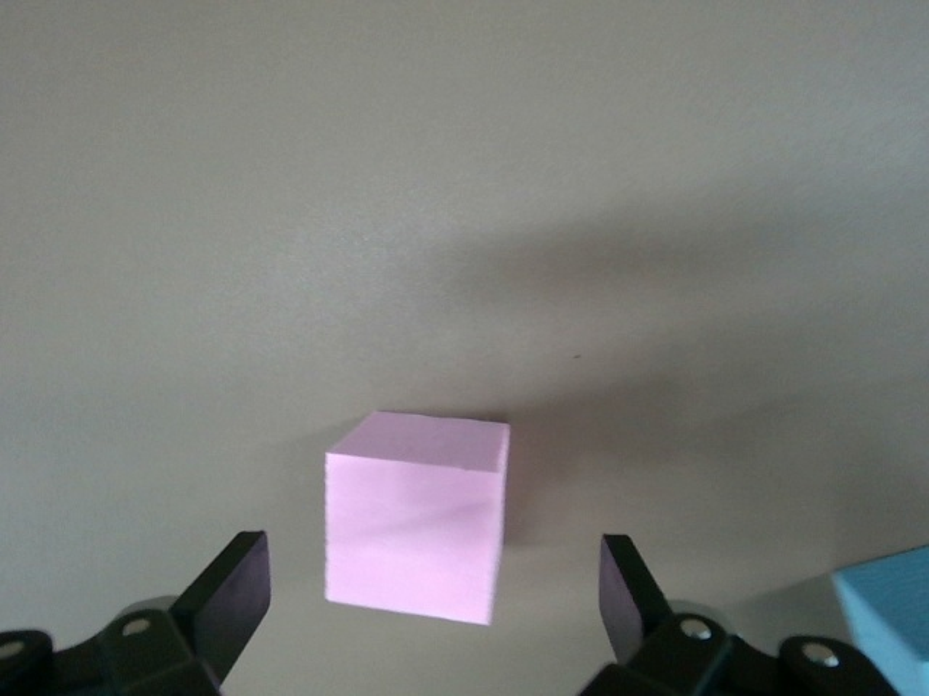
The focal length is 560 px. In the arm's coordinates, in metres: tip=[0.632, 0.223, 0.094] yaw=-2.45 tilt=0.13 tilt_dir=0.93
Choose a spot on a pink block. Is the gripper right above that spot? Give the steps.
Pink block: at (417, 514)
Spot straight below the gripper: (453, 516)
Gap right in the image ≈ -0.013 m
Gap up in the image ≈ 0.000 m
Image right, in the arm's axes = (cos(yaw), sin(yaw)) = (cos(-2.45), sin(-2.45)) = (-0.770, -0.638)
Image up, in the arm's axes = (-sin(yaw), cos(yaw)) = (0.638, -0.770)
Move = gap right × image right + gap up × image up = -0.013 × (-0.770, -0.638) + 0.000 × (0.638, -0.770) = (0.010, 0.008) m
New position = tip + move = (0.632, 0.223) + (0.010, 0.008) = (0.642, 0.231) m
Distance to move = √(0.010² + 0.008²) = 0.013 m
Lined up (within 0.02 m)? 0.013 < 0.02, so yes
